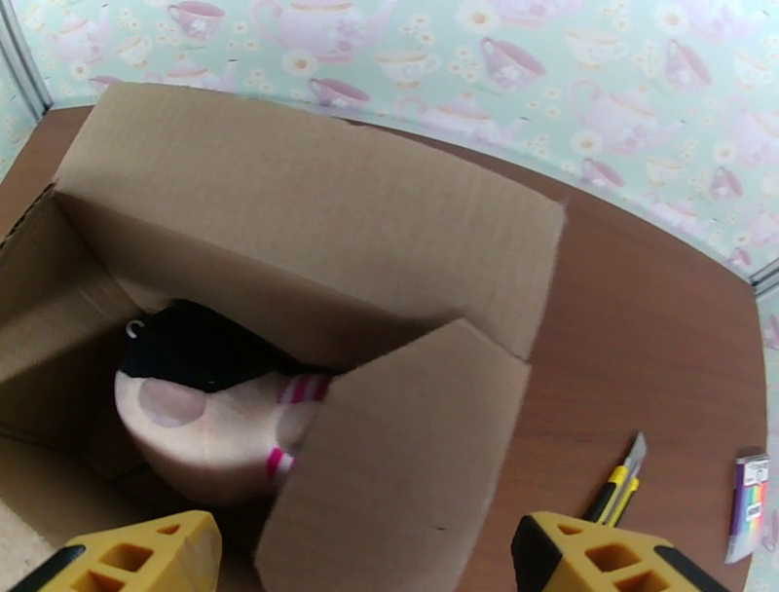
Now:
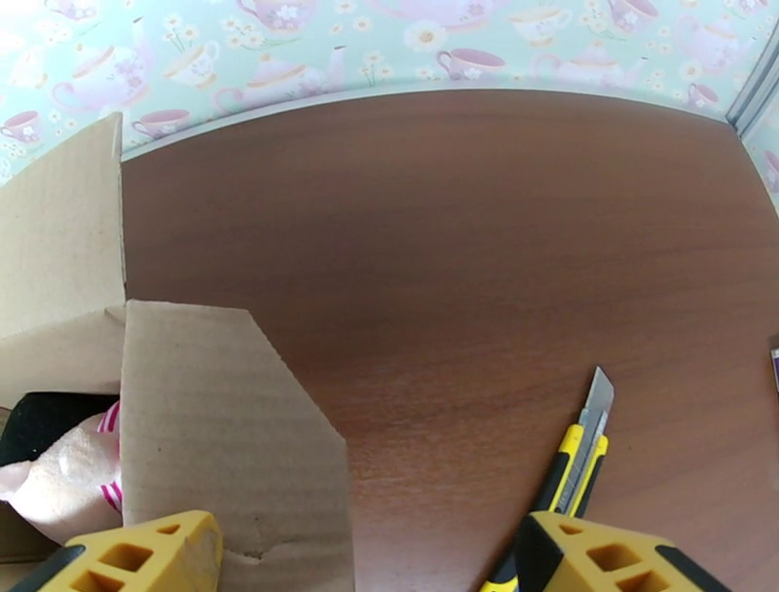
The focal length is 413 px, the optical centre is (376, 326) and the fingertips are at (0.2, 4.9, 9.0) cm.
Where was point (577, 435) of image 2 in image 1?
[623, 473]
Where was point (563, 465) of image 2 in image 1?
[611, 491]
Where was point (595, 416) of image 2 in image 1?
[633, 464]
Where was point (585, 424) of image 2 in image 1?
[628, 467]
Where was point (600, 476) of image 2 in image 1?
[626, 506]
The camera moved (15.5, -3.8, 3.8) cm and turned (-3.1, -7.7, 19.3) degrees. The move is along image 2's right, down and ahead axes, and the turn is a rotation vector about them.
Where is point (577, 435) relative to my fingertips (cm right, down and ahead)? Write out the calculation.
Match in image 1: (623, 473)
Lens distortion: too large to triangulate
Depth ≈ 22.0 cm
Right of the camera ≈ 12.2 cm
Down from the camera ≈ 6.6 cm
From the fingertips = (right, down, depth) - fingertips = (12.2, 6.6, 22.0) - (0.2, 4.9, 9.0) = (12.0, 1.7, 13.0) cm
Between the fingers? no
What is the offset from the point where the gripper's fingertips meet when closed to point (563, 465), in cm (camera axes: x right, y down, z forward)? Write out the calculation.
Match in image 1: (611, 491)
Lens distortion: too large to triangulate
Depth ≈ 21.5 cm
Right of the camera ≈ 11.1 cm
Down from the camera ≈ 8.3 cm
From the fingertips = (right, down, depth) - fingertips = (11.1, 8.3, 21.5) - (0.2, 4.9, 9.0) = (10.9, 3.4, 12.5) cm
Between the fingers? no
